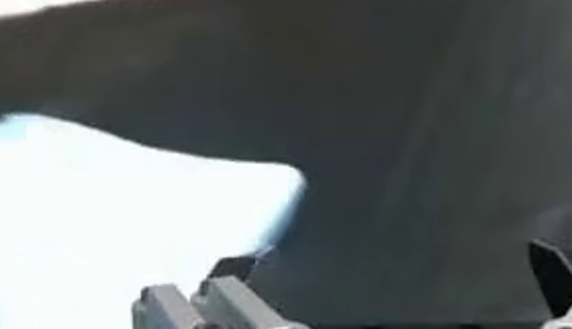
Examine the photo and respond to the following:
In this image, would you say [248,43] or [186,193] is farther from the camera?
[248,43]

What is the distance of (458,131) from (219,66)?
23.8cm

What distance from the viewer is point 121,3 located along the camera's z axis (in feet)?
2.508

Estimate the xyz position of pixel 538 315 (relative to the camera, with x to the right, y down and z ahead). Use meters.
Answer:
(0.096, 0.058, 0.252)

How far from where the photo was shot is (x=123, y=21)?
2.320 feet

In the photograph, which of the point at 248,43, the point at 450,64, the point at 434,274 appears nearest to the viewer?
the point at 434,274

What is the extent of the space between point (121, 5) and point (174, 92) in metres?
0.276

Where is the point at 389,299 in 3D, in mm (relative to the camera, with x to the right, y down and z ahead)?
(44, 56, 287)

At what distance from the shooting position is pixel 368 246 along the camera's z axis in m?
0.318

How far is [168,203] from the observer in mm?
361

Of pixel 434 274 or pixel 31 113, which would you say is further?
pixel 31 113

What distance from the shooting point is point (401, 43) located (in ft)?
1.521

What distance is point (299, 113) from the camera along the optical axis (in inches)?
17.26

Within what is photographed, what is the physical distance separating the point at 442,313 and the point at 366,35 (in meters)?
0.270

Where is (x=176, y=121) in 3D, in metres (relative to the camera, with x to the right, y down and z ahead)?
(-0.075, -0.031, 0.489)

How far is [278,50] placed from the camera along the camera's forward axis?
525 mm

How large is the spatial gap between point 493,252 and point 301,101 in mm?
199

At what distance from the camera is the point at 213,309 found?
0.614ft

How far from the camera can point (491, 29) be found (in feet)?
1.425

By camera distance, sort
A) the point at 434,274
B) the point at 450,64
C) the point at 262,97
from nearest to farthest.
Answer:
the point at 434,274 → the point at 450,64 → the point at 262,97

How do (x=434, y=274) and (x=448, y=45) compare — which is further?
(x=448, y=45)

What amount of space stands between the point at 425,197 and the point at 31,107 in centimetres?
39.7

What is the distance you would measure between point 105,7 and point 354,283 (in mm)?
577
